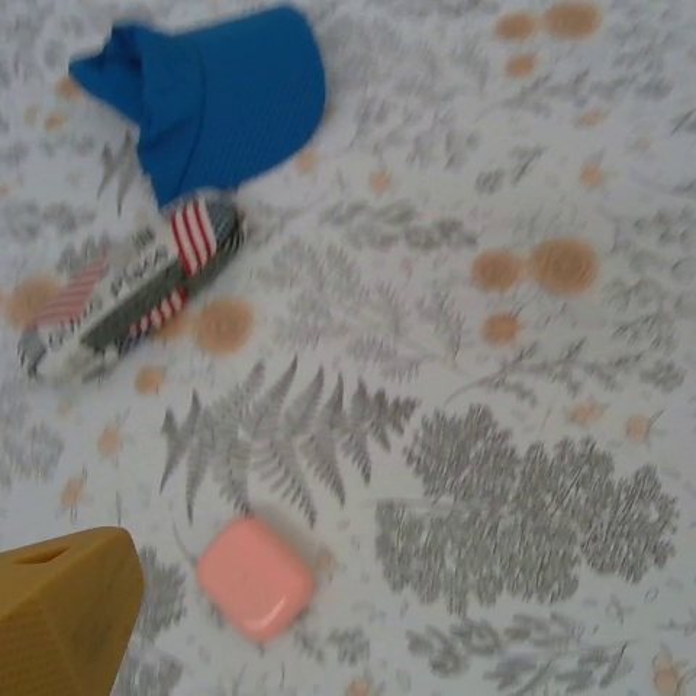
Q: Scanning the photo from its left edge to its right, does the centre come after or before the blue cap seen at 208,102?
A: after
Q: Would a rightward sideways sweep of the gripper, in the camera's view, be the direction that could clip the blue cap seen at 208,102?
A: no
